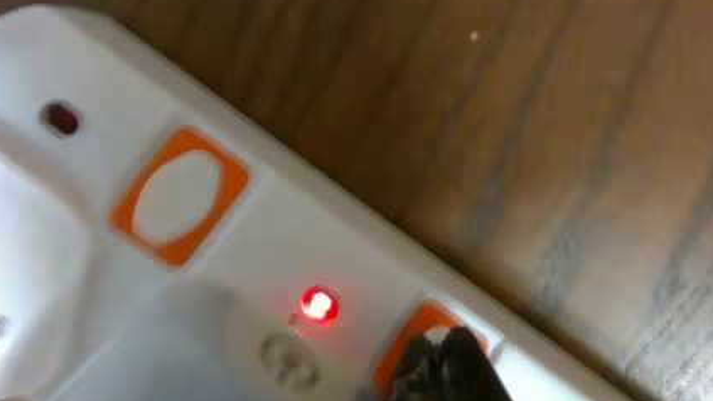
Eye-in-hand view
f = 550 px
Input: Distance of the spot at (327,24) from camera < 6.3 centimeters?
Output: No
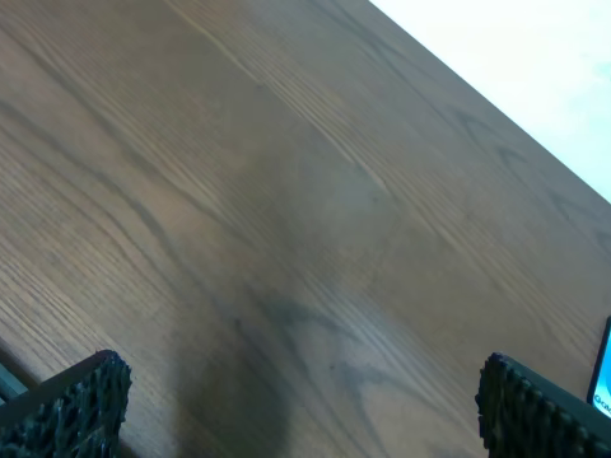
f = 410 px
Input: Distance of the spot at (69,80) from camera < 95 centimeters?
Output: Yes
